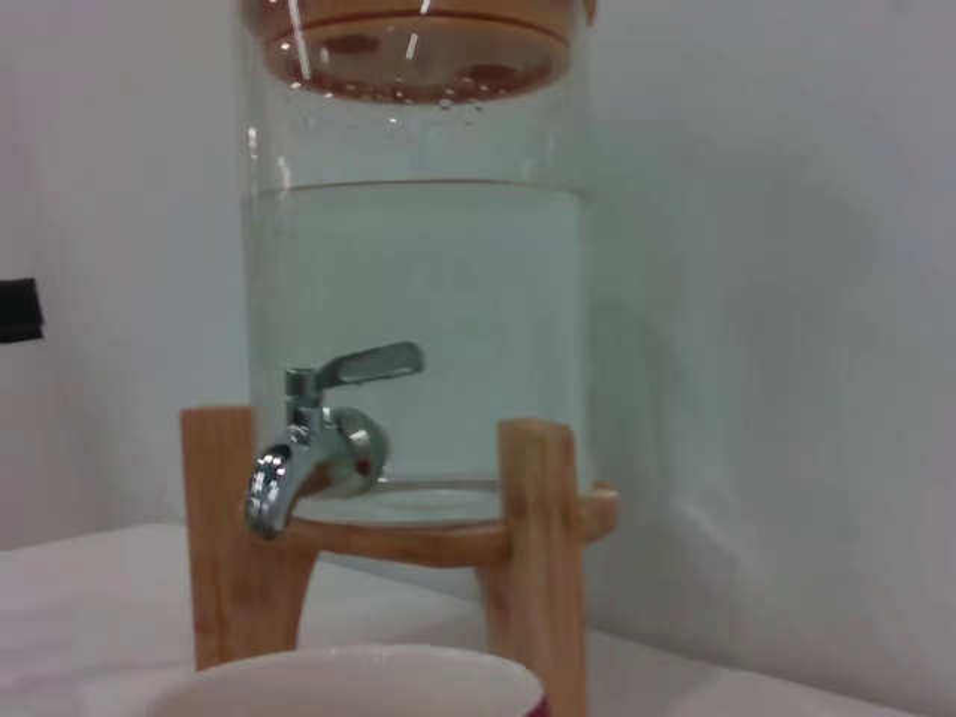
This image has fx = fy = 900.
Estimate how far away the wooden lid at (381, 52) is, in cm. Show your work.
Physical size ≈ 12.4 cm
Opposite edges: (263, 52), (571, 52)
Size in pixels = 571 - 263 = 308 px
Distance from the camera = focal length * physical size / size in pixels = 900 * 12.4 / 308 = 36.2 cm
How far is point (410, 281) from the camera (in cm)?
34.1
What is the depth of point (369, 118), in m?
0.342
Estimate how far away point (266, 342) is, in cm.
36.6
